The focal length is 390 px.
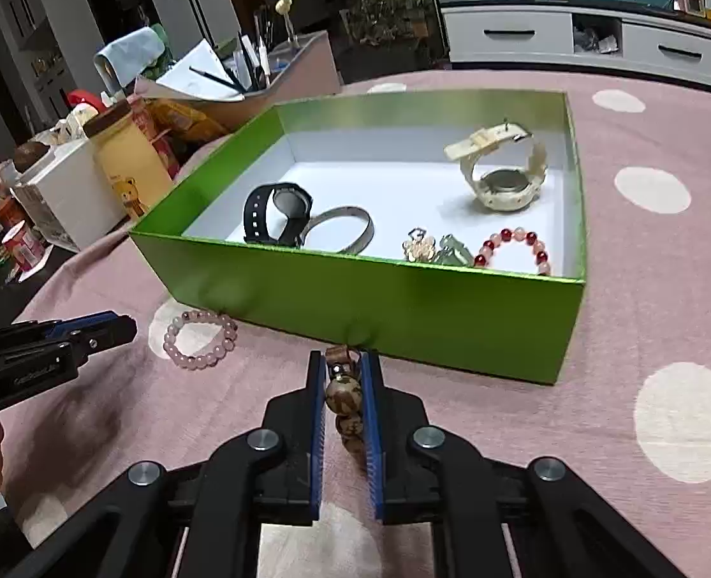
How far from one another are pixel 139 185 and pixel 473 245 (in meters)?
0.360

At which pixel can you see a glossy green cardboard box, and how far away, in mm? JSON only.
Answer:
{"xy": [416, 295], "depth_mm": 165}

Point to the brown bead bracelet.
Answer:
[344,404]

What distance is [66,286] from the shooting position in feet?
1.132

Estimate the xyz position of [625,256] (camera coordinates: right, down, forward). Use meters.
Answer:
(0.180, -0.018, 0.215)

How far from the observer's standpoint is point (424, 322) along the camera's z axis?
0.177 metres

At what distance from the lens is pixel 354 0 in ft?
5.851

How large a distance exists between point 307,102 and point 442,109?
0.129 metres

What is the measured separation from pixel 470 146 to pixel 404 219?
0.248 ft

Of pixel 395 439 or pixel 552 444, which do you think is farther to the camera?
pixel 552 444

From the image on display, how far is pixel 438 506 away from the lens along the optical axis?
0.063 m

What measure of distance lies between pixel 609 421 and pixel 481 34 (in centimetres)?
181.5

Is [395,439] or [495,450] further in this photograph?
[495,450]

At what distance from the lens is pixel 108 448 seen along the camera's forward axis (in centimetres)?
20.6

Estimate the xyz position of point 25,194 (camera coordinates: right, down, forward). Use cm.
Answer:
(-45.8, -12.1, 39.0)

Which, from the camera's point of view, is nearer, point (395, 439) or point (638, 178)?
point (395, 439)

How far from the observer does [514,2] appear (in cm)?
126.4

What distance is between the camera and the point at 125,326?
231 mm

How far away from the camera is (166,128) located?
0.463 metres
